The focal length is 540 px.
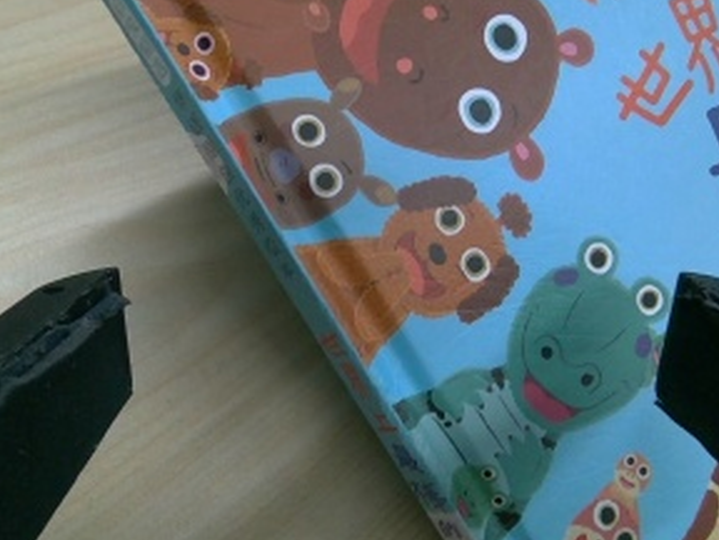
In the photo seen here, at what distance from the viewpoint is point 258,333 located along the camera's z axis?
14.6 centimetres

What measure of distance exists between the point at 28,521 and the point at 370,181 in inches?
2.86

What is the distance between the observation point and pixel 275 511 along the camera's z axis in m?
0.127

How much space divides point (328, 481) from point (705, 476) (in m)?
0.083

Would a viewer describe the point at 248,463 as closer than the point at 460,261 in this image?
No

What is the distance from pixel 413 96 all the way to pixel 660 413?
0.081 m

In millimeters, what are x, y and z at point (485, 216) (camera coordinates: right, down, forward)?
(24, -10, 105)

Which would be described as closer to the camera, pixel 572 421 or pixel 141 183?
pixel 572 421

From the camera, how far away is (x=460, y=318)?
0.341 ft

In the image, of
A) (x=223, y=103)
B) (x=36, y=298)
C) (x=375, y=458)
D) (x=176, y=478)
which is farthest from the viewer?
(x=375, y=458)

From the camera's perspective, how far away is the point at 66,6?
17.2 cm

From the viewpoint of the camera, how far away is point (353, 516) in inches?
5.25

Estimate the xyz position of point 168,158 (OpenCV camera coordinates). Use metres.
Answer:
(-0.057, -0.033, 0.160)

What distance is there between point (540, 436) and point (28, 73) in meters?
0.168

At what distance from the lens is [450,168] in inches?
4.10

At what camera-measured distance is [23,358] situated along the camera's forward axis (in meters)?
0.061

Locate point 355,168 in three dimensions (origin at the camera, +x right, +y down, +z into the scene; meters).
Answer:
(-0.001, -0.019, 0.101)

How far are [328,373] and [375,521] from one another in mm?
39

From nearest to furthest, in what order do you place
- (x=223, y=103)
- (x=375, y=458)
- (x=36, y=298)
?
(x=36, y=298) < (x=223, y=103) < (x=375, y=458)

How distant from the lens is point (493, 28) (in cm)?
10.7

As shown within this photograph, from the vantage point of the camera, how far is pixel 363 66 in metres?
0.102

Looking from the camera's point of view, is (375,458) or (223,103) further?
(375,458)

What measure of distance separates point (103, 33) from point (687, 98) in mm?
168
